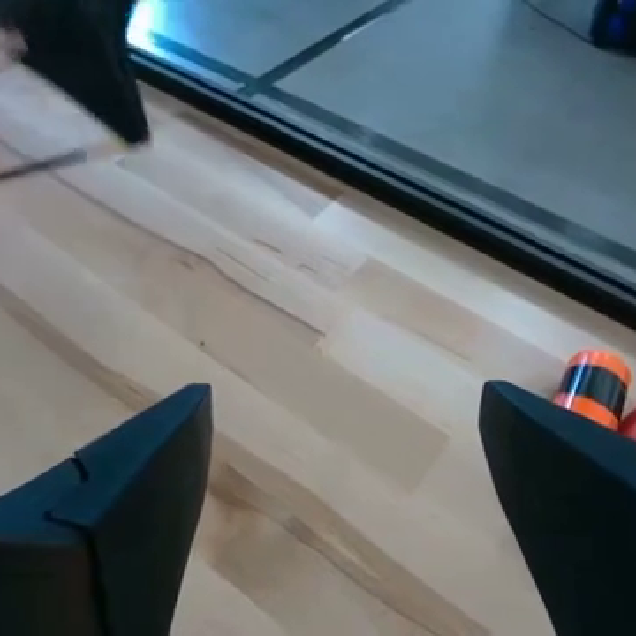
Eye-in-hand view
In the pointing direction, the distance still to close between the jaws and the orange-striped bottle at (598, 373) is 18.3 centimeters.
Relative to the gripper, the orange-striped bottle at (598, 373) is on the right.
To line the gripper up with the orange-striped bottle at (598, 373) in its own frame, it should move 14.7 centimeters right and 8.4 centimeters down.
